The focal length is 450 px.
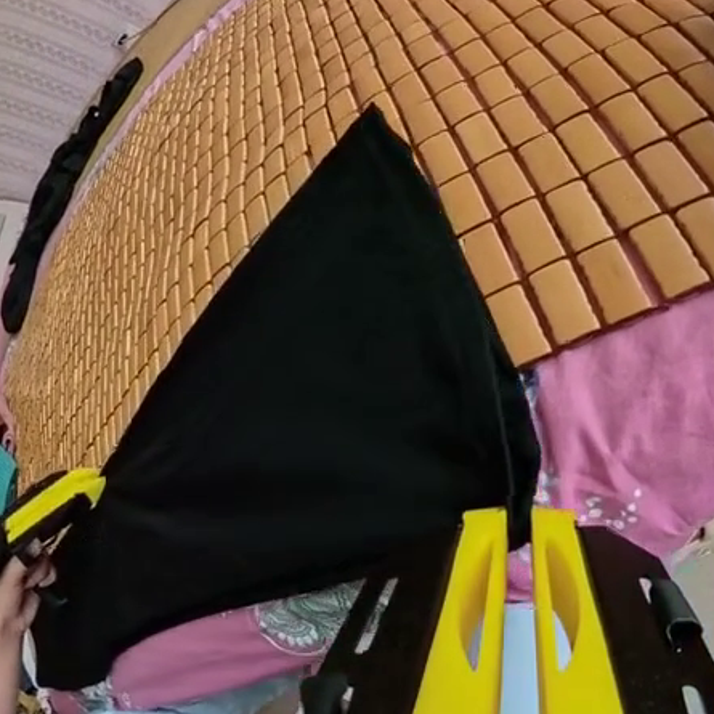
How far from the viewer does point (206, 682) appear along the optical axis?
0.37 m

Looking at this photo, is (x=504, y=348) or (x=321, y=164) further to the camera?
(x=321, y=164)

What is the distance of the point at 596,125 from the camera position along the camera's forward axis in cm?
21.3

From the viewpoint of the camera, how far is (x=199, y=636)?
0.35m

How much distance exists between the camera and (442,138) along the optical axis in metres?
0.28

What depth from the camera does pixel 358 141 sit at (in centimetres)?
30.8

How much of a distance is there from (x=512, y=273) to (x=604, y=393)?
7.7 centimetres

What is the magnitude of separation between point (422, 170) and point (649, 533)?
0.24 metres

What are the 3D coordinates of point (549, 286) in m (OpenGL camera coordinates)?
(0.087, 0.037, -0.203)

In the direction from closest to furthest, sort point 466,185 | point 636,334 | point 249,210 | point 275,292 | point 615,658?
1. point 615,658
2. point 636,334
3. point 466,185
4. point 275,292
5. point 249,210

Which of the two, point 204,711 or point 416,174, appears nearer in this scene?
point 416,174

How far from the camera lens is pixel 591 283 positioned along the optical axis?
0.19m

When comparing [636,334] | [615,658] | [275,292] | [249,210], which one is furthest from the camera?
[249,210]

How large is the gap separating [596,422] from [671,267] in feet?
0.26

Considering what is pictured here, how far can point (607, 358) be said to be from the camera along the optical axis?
0.18 m

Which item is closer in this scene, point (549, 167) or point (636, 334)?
point (636, 334)

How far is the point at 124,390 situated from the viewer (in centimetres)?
50.5

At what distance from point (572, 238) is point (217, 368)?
0.24 meters

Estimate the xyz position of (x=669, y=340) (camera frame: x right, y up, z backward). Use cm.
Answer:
(12.8, 1.5, -16.2)

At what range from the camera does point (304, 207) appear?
31.8 centimetres

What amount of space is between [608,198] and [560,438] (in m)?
0.12

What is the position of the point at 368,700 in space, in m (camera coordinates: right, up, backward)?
(-0.002, -0.053, -0.059)

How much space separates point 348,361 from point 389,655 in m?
0.20
